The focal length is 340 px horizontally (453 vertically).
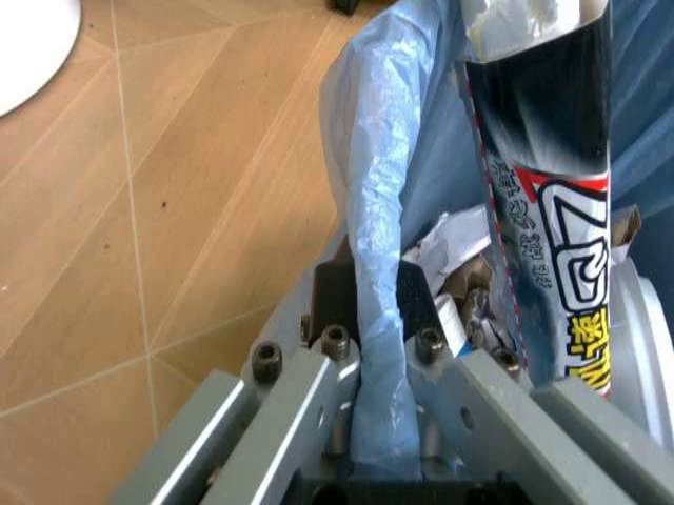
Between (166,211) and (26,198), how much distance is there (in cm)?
18.5

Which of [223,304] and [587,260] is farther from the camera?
[223,304]

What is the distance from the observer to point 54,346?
39.8 centimetres

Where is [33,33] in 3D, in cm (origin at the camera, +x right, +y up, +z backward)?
(-42.4, 23.4, -47.6)

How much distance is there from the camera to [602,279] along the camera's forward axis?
117mm

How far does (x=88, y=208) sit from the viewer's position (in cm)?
46.0

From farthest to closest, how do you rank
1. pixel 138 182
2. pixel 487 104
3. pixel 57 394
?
pixel 138 182 → pixel 57 394 → pixel 487 104

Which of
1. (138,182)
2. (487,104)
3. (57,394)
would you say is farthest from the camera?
(138,182)

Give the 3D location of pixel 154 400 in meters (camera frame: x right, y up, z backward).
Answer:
(-0.208, -0.127, -0.390)

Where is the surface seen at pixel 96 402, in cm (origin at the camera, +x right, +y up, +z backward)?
(-27.0, -12.6, -38.3)

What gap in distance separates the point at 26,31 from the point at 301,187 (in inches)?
16.18

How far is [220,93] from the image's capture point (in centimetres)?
54.6

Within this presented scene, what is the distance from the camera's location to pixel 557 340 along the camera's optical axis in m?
0.129

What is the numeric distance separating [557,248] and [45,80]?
0.677 metres

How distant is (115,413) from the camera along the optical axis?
38.1cm

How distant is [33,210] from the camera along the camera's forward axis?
0.451 meters

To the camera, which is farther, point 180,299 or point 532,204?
point 180,299

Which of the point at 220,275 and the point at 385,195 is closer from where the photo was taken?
the point at 385,195

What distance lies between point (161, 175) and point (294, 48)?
27.9 centimetres

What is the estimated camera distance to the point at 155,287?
0.433m

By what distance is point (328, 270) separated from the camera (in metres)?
0.122

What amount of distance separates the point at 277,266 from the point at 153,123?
26.4 centimetres

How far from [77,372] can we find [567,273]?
47.9 centimetres
